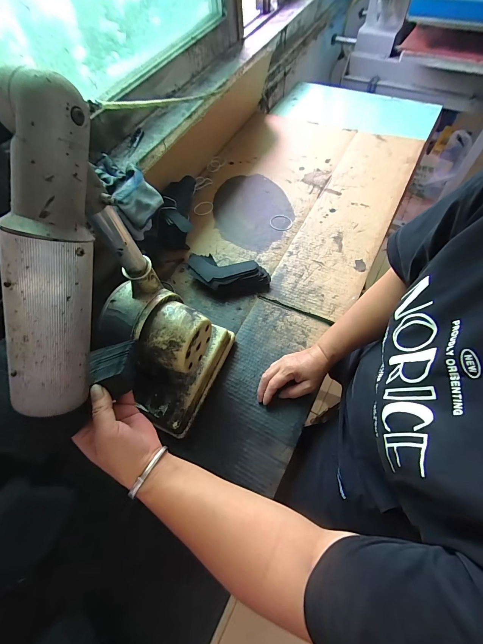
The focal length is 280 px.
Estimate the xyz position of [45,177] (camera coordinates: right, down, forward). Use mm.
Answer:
(-138, -102, 200)

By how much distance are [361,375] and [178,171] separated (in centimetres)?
88.3

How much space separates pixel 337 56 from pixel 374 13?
0.264 meters

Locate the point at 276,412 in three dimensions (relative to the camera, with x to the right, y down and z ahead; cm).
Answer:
(6.4, 16.6, 52.1)

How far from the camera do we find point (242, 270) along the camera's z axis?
2.036ft

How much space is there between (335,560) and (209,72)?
3.601 ft

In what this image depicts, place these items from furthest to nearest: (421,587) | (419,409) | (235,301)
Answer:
(235,301) → (419,409) → (421,587)

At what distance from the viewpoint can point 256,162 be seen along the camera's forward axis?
0.869m

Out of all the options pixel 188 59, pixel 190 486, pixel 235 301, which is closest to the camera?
pixel 190 486

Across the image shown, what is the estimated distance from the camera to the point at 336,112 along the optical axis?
37.76 inches

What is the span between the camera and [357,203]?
743mm

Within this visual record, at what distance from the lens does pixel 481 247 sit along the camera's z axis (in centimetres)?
24.2

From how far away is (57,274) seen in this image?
221mm

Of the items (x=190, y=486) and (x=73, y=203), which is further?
(x=190, y=486)

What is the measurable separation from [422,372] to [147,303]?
343 millimetres

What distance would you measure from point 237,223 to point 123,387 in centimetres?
49.9

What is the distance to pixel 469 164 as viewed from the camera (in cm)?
125.0

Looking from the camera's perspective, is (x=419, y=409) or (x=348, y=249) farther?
(x=348, y=249)

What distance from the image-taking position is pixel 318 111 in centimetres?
96.4

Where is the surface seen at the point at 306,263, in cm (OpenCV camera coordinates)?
(15.3, -13.7, 67.1)

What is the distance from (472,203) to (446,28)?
1.147 m

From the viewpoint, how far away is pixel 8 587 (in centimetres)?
38.4

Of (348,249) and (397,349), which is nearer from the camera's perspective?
(397,349)
